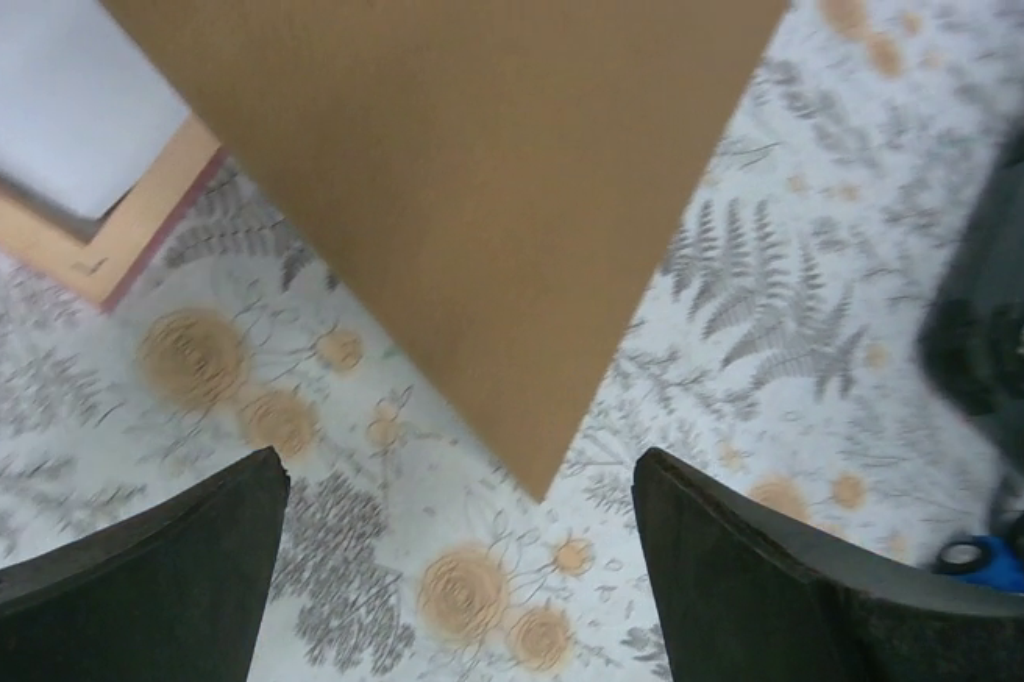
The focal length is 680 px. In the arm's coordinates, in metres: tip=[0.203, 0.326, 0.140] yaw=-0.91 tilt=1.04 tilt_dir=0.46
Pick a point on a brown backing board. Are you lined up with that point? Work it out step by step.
Brown backing board: at (92, 261)
Spot straight below the gripper: (355, 470)
Offset right in the picture ≈ -0.097 m
Offset up in the picture ≈ 0.072 m
Picture right, in the arm's axes = (cos(yaw), sin(yaw)) = (cos(-0.91), sin(-0.91)) = (0.614, -0.790)
Picture up, in the arm's axes = (-sin(yaw), cos(yaw)) = (0.790, 0.614)
Move = offset right × picture right + offset up × picture up = -0.097 × (0.614, -0.790) + 0.072 × (0.790, 0.614) = (-0.003, 0.121) m
Target = tip + move = (0.203, 0.326) + (-0.003, 0.121) = (0.200, 0.447) m
Distance to move = √((-0.003)² + 0.121²) = 0.121 m
Lined up (within 0.02 m)? 0.121 ≥ 0.02, so no
